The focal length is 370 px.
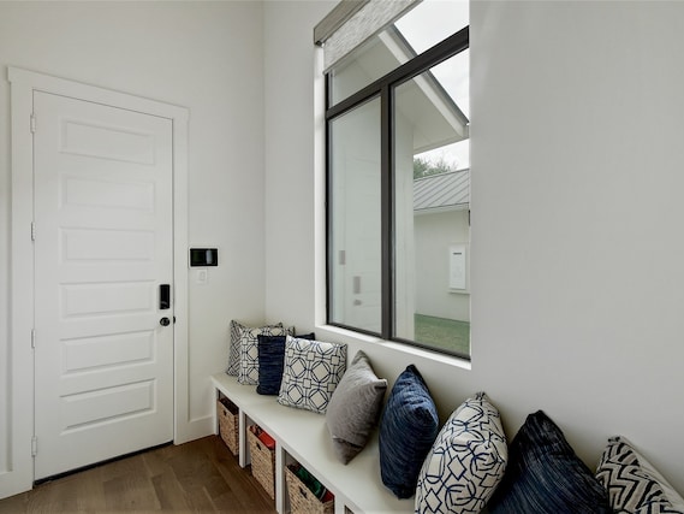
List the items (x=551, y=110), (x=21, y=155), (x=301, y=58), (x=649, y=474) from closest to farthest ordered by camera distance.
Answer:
(x=649, y=474) → (x=551, y=110) → (x=21, y=155) → (x=301, y=58)

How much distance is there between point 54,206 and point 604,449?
2.75 meters

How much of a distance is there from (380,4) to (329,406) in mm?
2098

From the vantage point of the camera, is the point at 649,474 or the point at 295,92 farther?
the point at 295,92

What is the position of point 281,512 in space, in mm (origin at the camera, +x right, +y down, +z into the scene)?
(-299, 1255, 1824)

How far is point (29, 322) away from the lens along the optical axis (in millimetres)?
2008

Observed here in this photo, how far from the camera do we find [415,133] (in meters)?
1.94

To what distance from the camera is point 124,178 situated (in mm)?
2301

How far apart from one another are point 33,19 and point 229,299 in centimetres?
200

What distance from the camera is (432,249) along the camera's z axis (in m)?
1.85

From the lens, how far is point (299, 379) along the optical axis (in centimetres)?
211

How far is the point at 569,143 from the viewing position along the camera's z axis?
1.23m

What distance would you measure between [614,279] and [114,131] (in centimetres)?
264

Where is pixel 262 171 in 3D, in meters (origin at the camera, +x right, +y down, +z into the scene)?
(-0.63, -0.67, 2.91)

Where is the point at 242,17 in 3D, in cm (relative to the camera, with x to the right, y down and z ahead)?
(-77, -182, 281)

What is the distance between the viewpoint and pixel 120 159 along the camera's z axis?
2.29 m

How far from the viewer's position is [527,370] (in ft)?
4.41

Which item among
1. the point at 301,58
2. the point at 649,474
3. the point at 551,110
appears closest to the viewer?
the point at 649,474

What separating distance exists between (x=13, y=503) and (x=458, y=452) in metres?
2.30

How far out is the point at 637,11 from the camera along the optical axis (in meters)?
1.09

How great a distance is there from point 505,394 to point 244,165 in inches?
89.9

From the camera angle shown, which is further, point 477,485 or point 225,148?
point 225,148

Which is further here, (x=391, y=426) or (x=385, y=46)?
(x=385, y=46)
